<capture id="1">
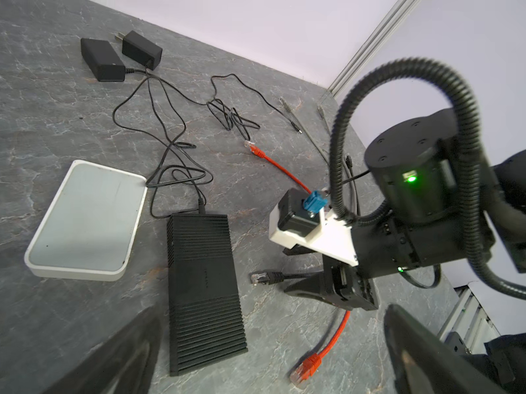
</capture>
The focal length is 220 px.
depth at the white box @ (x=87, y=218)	20.5 cm
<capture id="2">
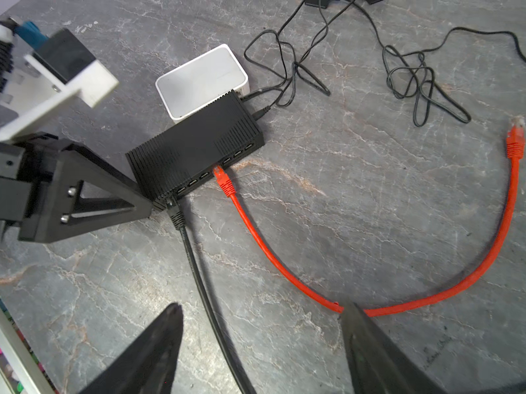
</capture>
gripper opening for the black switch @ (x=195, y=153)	7.1 cm
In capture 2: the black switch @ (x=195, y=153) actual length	14.0 cm
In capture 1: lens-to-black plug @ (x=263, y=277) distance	28.4 cm
